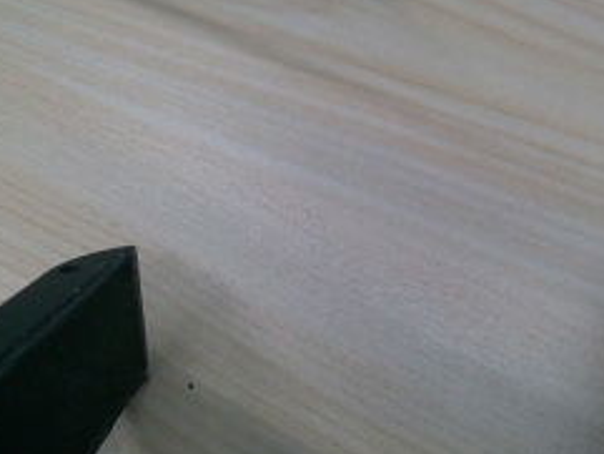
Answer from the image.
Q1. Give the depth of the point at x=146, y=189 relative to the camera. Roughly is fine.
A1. 12 cm

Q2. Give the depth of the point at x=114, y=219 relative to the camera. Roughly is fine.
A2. 11 cm

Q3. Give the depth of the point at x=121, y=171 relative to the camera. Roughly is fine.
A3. 12 cm

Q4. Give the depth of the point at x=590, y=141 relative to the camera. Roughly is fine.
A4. 11 cm

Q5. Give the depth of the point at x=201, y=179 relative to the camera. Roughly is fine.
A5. 12 cm

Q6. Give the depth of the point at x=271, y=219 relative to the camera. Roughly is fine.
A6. 11 cm

